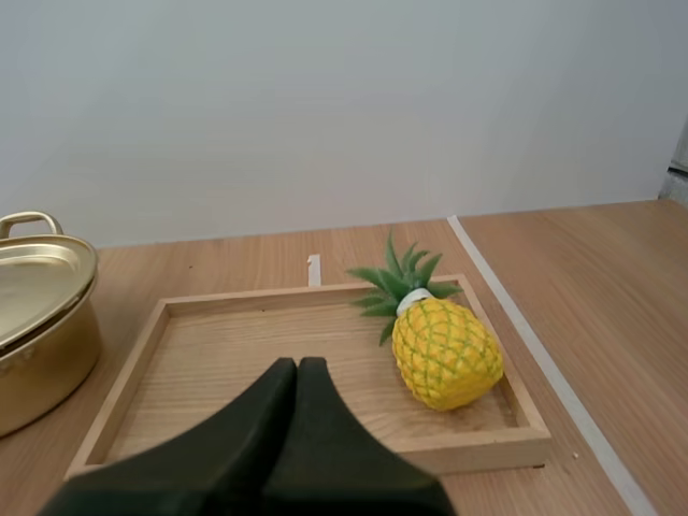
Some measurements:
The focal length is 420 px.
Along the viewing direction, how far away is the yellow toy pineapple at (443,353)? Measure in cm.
23.0cm, roughly.
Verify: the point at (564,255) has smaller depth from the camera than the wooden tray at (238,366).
No.
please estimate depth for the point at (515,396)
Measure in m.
Roughly 0.246m.
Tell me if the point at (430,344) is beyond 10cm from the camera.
Yes.
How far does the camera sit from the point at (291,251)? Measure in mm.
Close to 455mm.
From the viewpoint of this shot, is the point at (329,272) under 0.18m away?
No.
